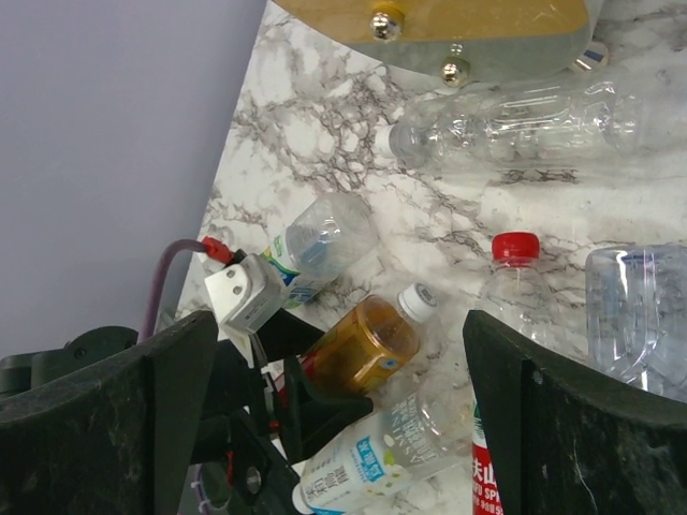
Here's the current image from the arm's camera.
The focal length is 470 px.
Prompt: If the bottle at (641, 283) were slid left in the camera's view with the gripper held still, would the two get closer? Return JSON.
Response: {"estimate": "yes"}

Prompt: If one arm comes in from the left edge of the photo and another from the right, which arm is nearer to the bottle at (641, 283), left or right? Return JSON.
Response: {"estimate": "right"}

